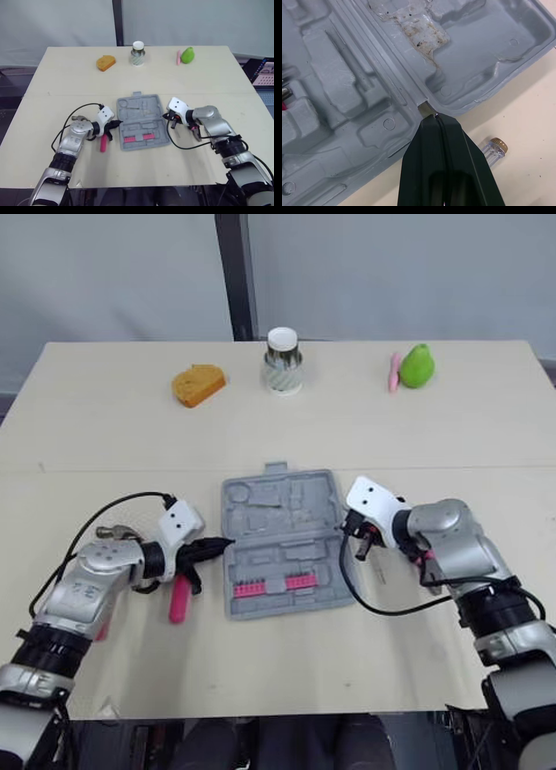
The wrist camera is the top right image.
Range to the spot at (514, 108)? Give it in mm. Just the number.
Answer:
134
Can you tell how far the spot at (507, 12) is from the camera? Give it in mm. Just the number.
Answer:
145
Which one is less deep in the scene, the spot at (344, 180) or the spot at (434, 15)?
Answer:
spot at (344, 180)
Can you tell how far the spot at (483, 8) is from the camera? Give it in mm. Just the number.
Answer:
147
